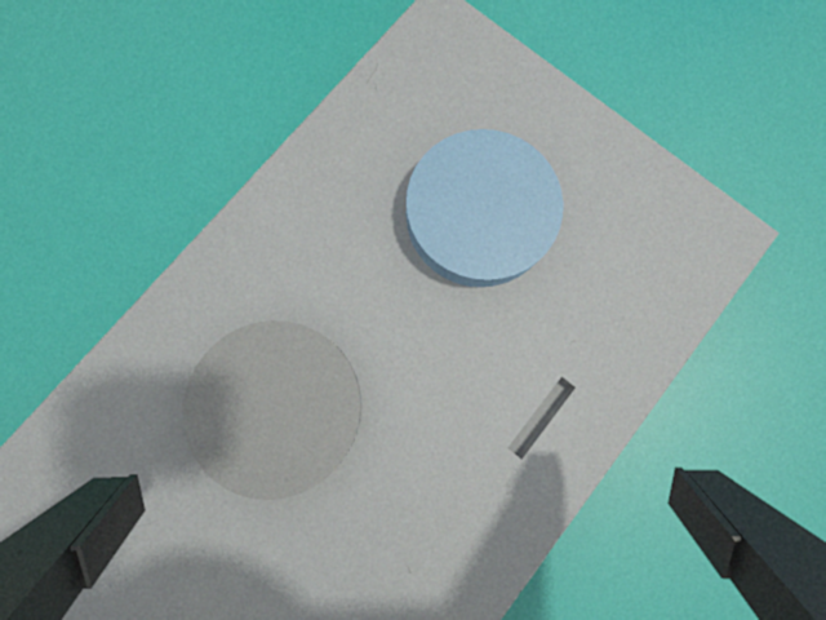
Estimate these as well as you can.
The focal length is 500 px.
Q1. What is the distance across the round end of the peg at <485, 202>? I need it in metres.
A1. 0.044 m

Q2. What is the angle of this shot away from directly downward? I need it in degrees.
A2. 9 degrees

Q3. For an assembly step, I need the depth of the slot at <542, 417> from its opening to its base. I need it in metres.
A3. 0.005 m

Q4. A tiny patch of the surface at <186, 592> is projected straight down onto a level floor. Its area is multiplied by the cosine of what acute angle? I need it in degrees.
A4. 0 degrees

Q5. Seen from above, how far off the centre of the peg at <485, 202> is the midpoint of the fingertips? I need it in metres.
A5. 0.073 m

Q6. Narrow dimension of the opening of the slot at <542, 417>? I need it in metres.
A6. 0.005 m

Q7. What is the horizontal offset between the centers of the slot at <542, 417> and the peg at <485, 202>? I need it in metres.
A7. 0.061 m

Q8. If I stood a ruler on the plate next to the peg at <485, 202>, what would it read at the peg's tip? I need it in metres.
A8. 0.011 m

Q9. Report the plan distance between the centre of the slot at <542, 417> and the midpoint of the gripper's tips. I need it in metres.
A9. 0.040 m

